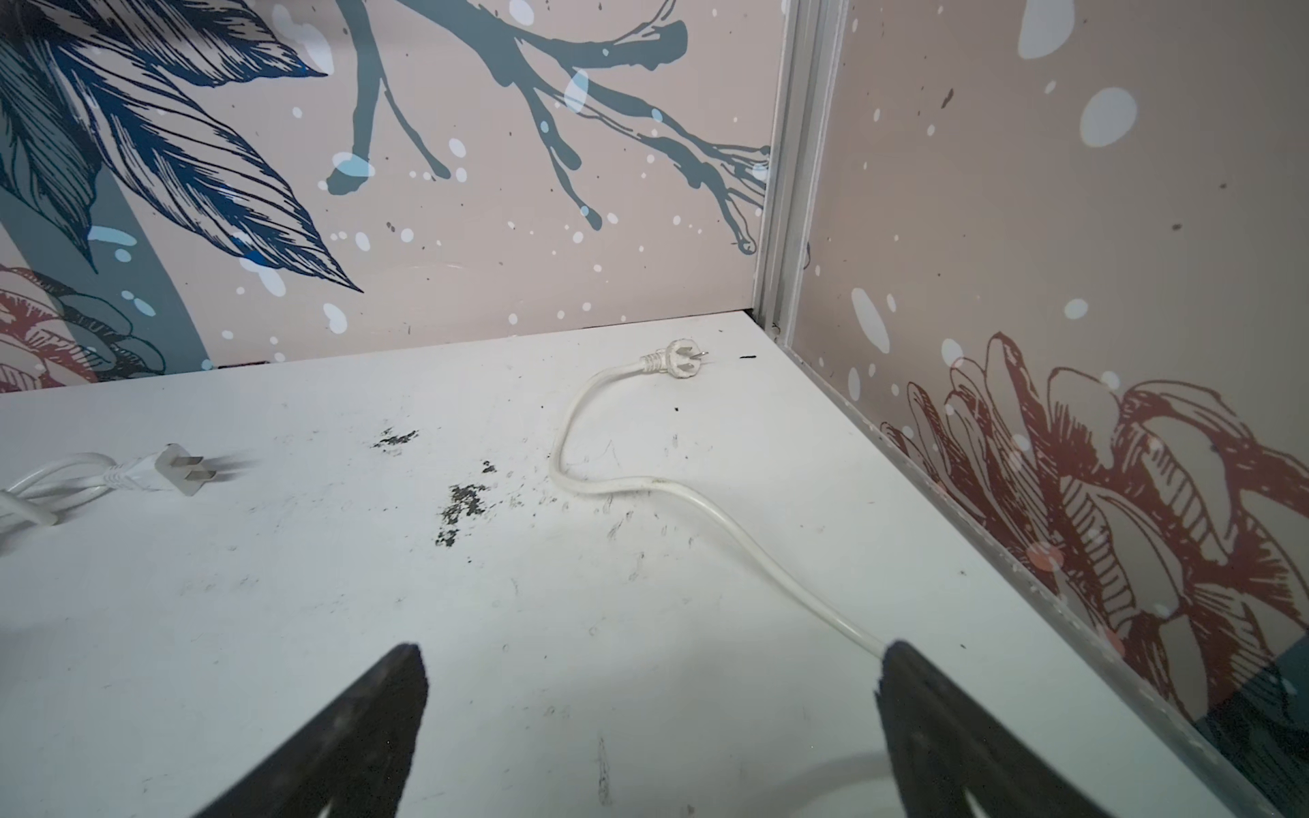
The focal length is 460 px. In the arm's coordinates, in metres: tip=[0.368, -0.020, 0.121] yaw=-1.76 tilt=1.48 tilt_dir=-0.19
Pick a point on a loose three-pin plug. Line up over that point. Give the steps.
Loose three-pin plug: pixel (676, 357)
Where the gripper would land: below the picture
Error right in the picture ≈ 0.024 m
Error up in the picture ≈ 0.296 m
Picture right, in the arm's axes = (cos(yaw), sin(yaw)) = (cos(-1.76), sin(-1.76)) = (-0.188, -0.982)
Picture up, in the arm's axes = (-sin(yaw), cos(yaw)) = (0.982, -0.188)
Move = error right × picture right + error up × picture up = 0.024 × (-0.188, -0.982) + 0.296 × (0.982, -0.188) = (0.286, -0.079) m
New position = tip + move = (0.368, -0.020) + (0.286, -0.079) = (0.654, -0.099) m
Distance to move = √(0.286² + (-0.079)²) = 0.297 m
Lined up already (within 0.02 m)? 0.297 ≥ 0.02, so no
